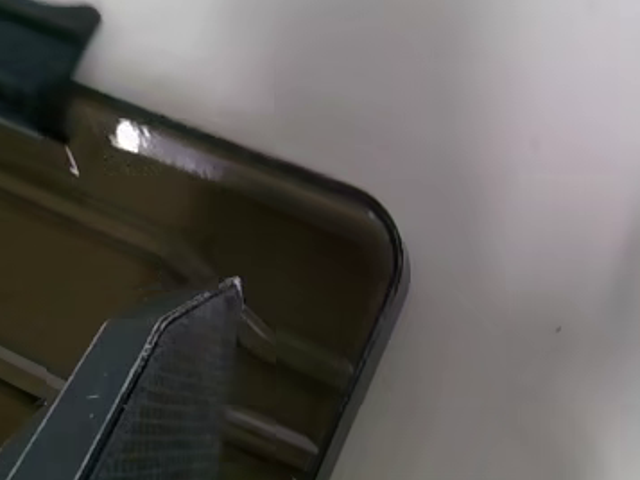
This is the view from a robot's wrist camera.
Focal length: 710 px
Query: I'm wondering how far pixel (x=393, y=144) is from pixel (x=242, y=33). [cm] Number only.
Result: 4.0
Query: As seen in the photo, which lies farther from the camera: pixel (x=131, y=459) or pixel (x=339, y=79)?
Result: pixel (x=339, y=79)
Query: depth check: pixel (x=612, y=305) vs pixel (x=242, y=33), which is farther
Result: pixel (x=242, y=33)
